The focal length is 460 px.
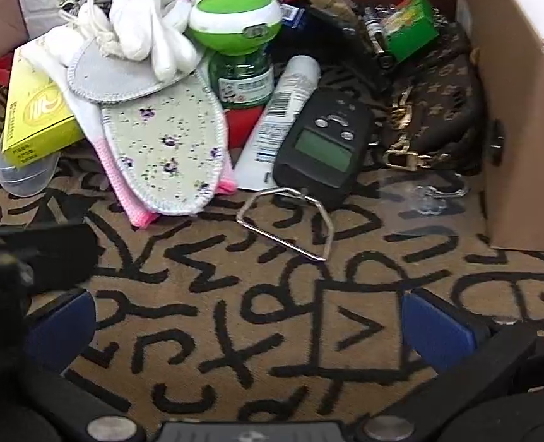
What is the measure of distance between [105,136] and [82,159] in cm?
6.9

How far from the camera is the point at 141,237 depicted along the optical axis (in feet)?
0.834

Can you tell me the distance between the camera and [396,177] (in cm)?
28.4

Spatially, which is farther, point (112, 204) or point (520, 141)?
point (112, 204)

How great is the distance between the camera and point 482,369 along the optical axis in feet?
0.247

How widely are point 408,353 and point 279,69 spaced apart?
245 mm

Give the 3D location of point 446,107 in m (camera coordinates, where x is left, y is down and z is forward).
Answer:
(-0.108, -0.068, 0.271)

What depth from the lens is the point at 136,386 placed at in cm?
19.0

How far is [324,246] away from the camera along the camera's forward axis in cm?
24.8

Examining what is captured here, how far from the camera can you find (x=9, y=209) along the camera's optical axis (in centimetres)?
28.2

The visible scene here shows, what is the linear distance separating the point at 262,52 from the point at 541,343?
27.6 cm

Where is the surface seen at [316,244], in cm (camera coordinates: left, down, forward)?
(-2.4, 1.3, 24.9)

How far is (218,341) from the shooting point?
208 mm

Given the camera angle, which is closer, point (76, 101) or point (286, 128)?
point (76, 101)

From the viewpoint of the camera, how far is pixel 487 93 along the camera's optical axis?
260mm

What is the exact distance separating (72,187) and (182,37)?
4.80 inches

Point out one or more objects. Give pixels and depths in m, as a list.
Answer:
- white tube [276,113]: 0.317 m
- green battery pack [409,24]: 0.321 m
- black hanging scale [324,144]: 0.274 m
- green-capped bottle [235,21]: 0.271 m
- yellow box [37,113]: 0.264 m
- letter-patterned tablecloth [302,306]: 0.219 m

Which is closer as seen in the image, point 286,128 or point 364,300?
point 364,300
